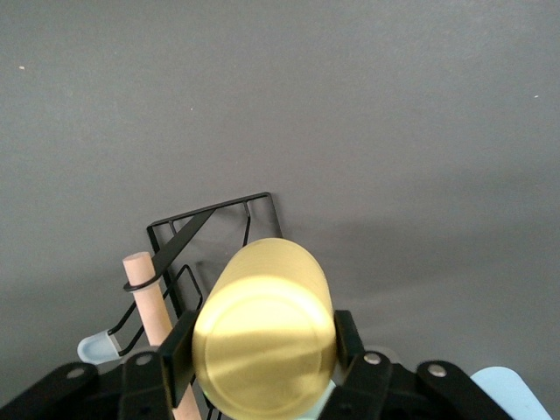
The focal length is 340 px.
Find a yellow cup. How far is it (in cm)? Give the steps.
Pixel: (265, 336)
Edges: (194, 329), (334, 329)
Apparent size = 334 - 194 = 140 px
Actual size ≈ 5.5 cm
Distance = focal length · actual size / apparent size = 340 · 5.5 / 140 = 13.4 cm
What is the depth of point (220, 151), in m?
0.338
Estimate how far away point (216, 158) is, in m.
0.340
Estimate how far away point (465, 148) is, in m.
0.341
